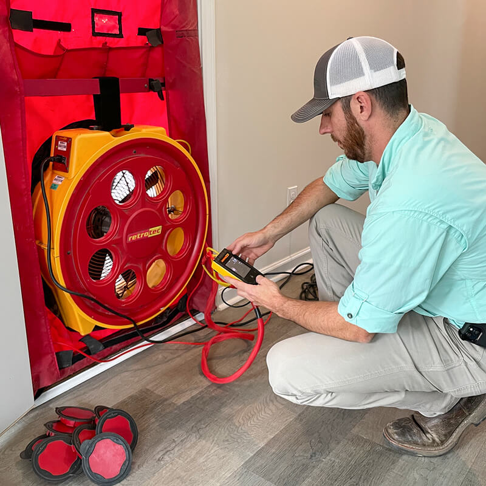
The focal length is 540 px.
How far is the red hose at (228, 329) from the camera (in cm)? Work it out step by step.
Opposite edges: (216, 284), (209, 381)
Real span ≈ 35.8 cm
Apparent span = √((216 − 209)² + (381 − 284)²) = 97 px
Depth = focal length × real span / apparent span = 540 × 35.8 / 97 = 199.3 cm
